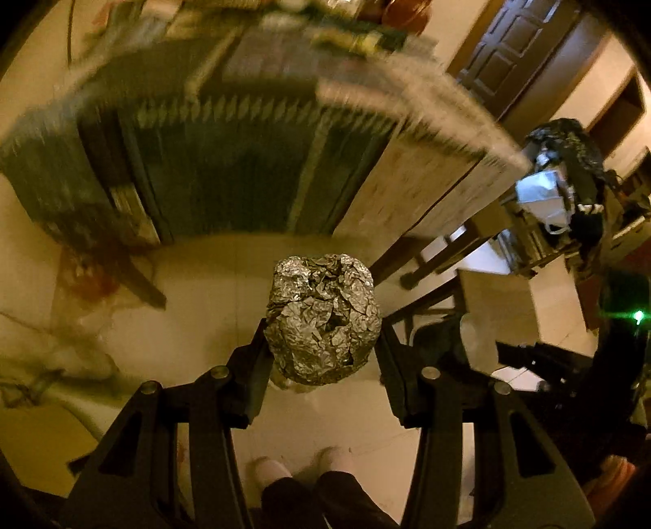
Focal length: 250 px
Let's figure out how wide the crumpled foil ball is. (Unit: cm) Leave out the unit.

4.9

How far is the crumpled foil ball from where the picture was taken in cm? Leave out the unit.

9.6

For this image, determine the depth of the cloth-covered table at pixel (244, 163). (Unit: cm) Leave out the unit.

20.9

